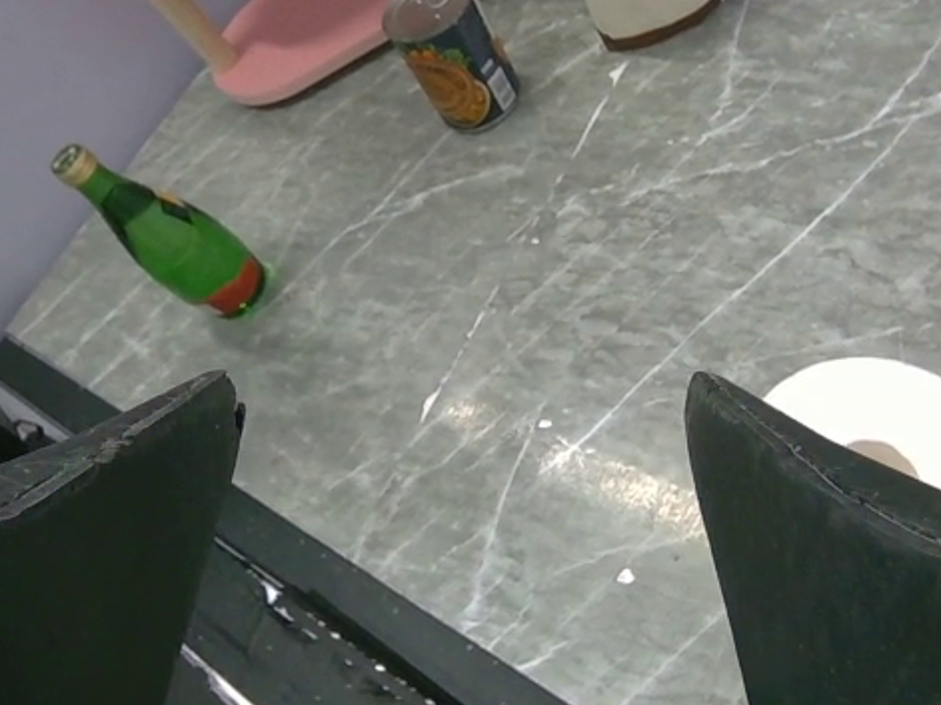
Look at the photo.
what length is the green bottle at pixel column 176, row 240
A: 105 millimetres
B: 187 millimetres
B
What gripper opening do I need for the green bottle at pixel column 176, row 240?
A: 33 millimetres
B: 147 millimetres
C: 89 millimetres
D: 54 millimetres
D
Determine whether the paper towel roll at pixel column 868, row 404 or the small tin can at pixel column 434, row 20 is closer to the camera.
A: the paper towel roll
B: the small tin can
A
